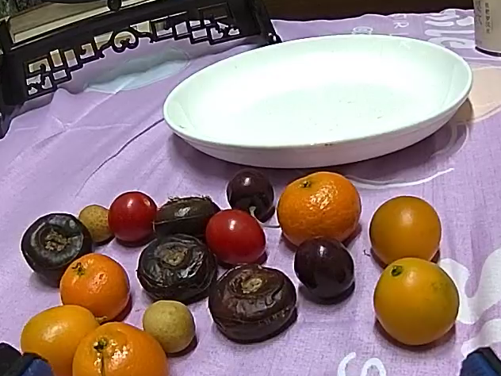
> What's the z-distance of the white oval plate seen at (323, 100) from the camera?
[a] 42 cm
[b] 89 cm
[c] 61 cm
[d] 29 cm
[a]
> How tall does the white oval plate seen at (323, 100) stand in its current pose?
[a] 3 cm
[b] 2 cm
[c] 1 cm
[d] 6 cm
[a]
